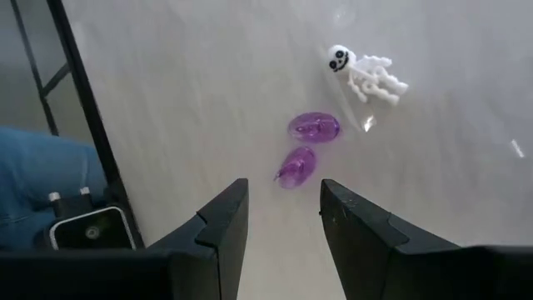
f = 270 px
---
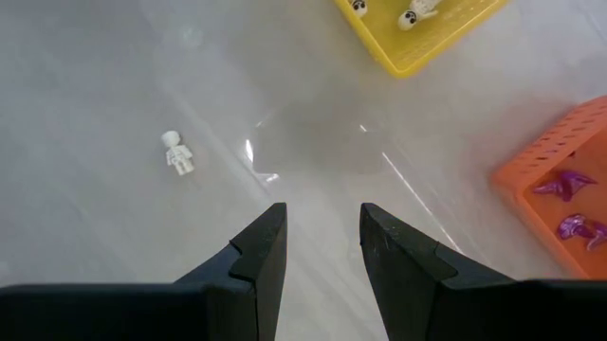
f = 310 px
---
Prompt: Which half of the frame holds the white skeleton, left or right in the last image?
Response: left

